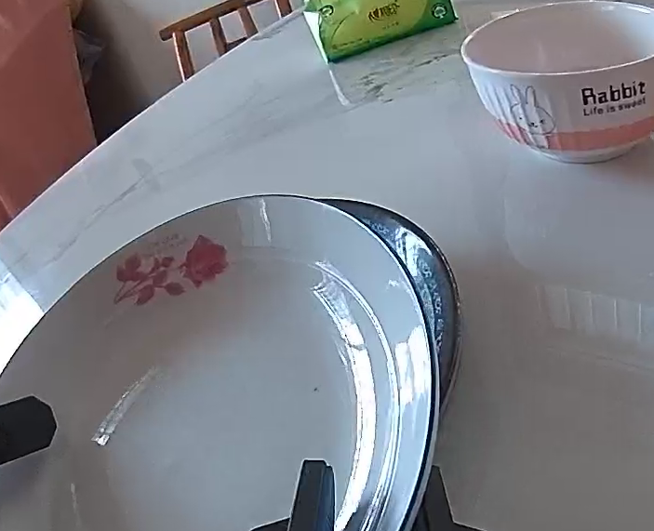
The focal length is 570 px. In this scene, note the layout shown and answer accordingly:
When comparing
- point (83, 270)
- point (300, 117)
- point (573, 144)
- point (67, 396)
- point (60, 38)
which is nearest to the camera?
point (67, 396)

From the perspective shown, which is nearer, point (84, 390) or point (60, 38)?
point (84, 390)

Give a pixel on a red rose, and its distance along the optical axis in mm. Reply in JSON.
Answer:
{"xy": [205, 260], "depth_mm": 198}

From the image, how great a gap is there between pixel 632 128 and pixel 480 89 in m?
0.077

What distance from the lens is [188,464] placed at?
16.1cm

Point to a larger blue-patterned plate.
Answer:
[447, 298]

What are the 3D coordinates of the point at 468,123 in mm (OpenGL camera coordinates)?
(87, 91, -347)

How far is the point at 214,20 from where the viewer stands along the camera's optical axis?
1518 mm

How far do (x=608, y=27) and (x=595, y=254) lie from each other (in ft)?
0.508

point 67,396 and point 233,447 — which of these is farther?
point 67,396

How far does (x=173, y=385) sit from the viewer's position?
182 mm

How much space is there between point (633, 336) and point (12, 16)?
2404mm

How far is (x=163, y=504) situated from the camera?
0.509 feet

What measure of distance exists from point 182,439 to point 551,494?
4.52 inches

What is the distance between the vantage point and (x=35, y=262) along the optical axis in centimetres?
45.4

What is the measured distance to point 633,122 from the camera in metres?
0.231

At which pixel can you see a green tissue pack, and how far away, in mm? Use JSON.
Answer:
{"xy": [376, 4], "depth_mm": 501}

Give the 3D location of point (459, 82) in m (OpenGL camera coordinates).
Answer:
(0.095, 0.138, -0.402)

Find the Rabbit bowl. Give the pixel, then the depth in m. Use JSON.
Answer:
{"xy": [571, 84], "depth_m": 0.223}

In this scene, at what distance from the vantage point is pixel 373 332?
14.7cm

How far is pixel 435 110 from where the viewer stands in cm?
37.6
